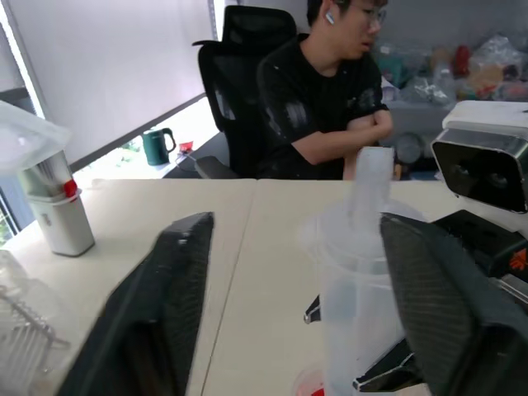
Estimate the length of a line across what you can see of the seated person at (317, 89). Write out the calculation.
True span ≈ 36.6 cm
Opposite edges: (258, 89), (381, 89)
Span in the image = 381 - 258 = 123 px
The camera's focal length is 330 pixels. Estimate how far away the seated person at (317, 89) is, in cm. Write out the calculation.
Depth = focal length * true span / span in the image = 330 * 36.6 / 123 = 98.2 cm
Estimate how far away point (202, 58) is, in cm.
107.2
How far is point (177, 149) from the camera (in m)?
1.649
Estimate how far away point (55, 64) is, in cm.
88.1
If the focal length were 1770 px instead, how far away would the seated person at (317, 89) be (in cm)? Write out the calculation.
Depth = focal length * true span / span in the image = 1770 * 36.6 / 123 = 526.7 cm
